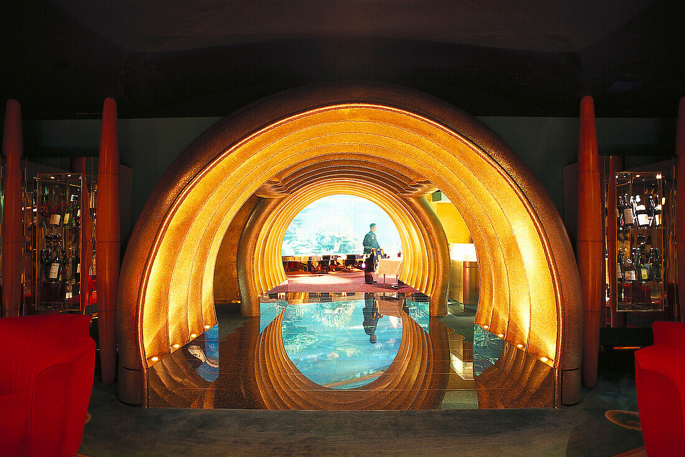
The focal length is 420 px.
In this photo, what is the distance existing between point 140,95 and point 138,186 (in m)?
1.29

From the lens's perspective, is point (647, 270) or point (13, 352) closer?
point (13, 352)

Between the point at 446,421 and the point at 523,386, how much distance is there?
1.39 m

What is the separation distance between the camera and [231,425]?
14.0ft

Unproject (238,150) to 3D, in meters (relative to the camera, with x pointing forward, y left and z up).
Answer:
(5.51, 1.37, 1.03)

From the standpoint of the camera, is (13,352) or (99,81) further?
(99,81)

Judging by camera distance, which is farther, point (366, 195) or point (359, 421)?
point (366, 195)

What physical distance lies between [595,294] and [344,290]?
1007cm

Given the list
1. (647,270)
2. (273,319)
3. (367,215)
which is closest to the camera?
(647,270)

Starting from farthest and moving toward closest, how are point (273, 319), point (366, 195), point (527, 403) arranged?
point (366, 195) → point (273, 319) → point (527, 403)

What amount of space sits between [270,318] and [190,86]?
19.3ft

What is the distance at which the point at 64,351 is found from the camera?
143 inches

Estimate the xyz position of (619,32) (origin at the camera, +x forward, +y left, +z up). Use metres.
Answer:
(3.97, -2.64, 1.87)

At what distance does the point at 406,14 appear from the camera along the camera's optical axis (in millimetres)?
3803

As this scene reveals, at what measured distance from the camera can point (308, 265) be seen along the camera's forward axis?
22.0 metres

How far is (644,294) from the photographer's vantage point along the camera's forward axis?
583 centimetres

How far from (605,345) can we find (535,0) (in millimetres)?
5557

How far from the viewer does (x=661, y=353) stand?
3395 millimetres

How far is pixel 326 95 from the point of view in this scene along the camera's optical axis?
508 centimetres

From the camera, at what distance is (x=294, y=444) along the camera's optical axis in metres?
3.91

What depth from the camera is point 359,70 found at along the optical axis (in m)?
5.23

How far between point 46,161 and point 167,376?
3613 millimetres

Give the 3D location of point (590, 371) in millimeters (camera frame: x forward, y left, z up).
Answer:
(5328, -3153, -1821)
